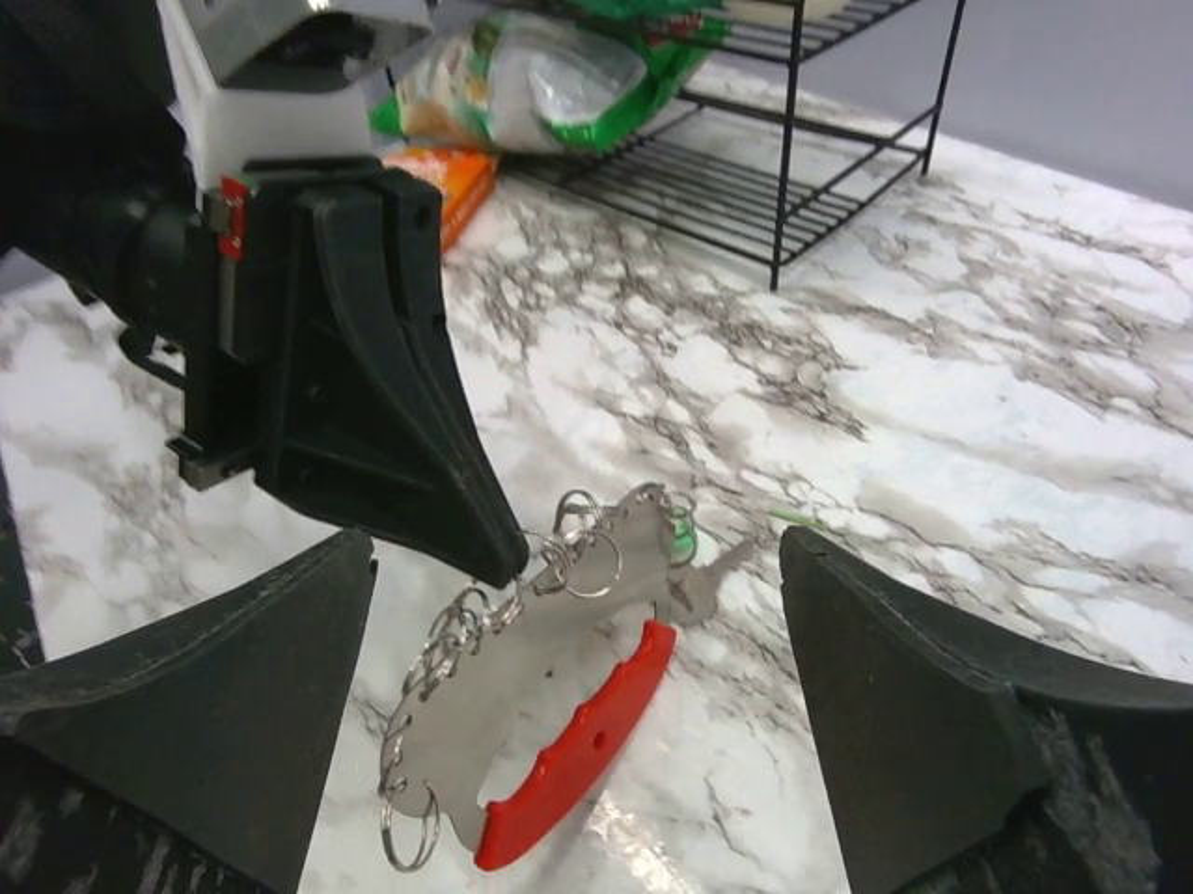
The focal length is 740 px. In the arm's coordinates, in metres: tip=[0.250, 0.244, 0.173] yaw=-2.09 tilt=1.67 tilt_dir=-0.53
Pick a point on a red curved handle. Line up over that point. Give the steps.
Red curved handle: at (569, 764)
Spot straight below the gripper: (622, 827)
Offset right in the picture ≈ -0.016 m
Offset up in the picture ≈ 0.009 m
Picture right, in the arm's axes = (cos(yaw), sin(yaw)) = (cos(-2.09), sin(-2.09)) = (-0.496, -0.868)
Picture up, in the arm's axes = (-sin(yaw), cos(yaw)) = (0.868, -0.496)
Move = offset right × picture right + offset up × picture up = -0.016 × (-0.496, -0.868) + 0.009 × (0.868, -0.496) = (0.016, 0.009) m
Target = tip + move = (0.250, 0.244) + (0.016, 0.009) = (0.266, 0.253) m
Distance to move = √(0.016² + 0.009²) = 0.018 m
Lined up before the move (within 0.02 m)? 0.018 < 0.02, so yes
